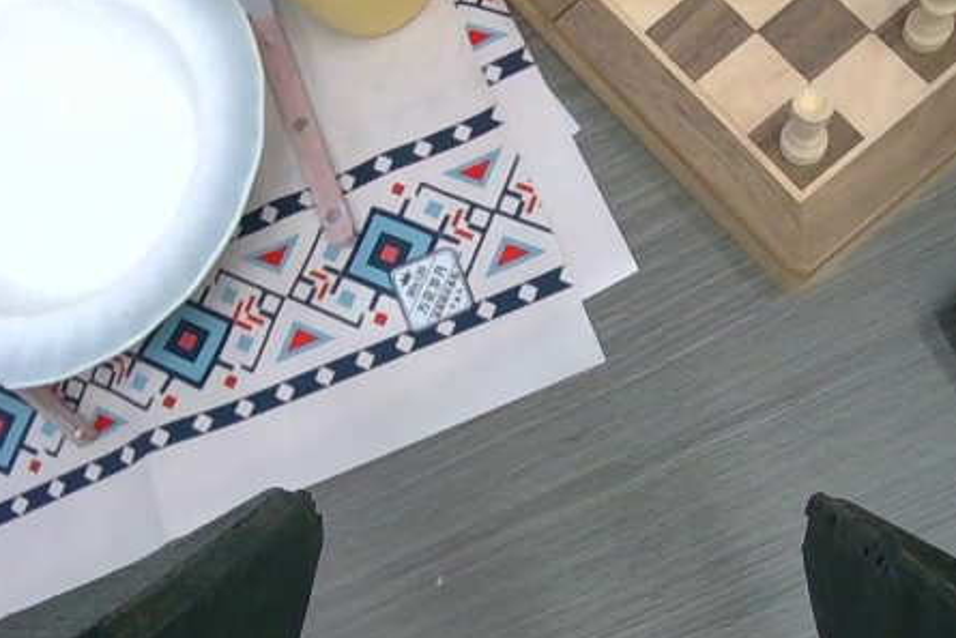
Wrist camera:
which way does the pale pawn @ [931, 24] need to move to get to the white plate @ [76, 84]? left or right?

left

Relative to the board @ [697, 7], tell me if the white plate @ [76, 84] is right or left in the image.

left

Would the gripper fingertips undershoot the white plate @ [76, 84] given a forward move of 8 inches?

Yes

